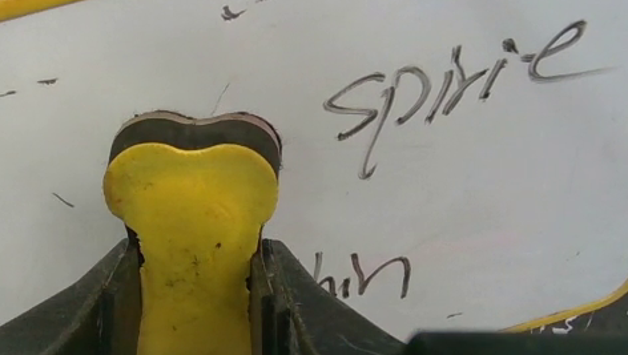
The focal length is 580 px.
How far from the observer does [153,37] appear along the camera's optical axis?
14.3 centimetres

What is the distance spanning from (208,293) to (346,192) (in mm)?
68

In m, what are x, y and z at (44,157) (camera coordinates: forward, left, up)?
(0.151, 0.075, 0.006)

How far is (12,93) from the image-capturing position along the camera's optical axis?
139 millimetres

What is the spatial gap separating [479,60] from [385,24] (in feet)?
0.105

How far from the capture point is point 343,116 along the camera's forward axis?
0.171 m

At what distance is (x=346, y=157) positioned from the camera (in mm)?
180

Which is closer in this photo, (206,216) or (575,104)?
(206,216)

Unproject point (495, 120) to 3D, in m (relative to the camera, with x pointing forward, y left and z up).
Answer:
(0.187, -0.055, 0.017)

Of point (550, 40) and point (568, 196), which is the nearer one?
point (550, 40)

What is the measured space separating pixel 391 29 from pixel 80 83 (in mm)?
84

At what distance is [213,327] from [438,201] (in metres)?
0.094

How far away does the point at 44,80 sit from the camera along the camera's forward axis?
13.9 cm

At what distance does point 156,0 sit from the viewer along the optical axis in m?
0.139

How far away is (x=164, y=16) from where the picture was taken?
0.141 meters

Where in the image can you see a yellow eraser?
(194,213)

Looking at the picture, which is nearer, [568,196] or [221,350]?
[221,350]

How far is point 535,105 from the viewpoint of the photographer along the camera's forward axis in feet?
0.618
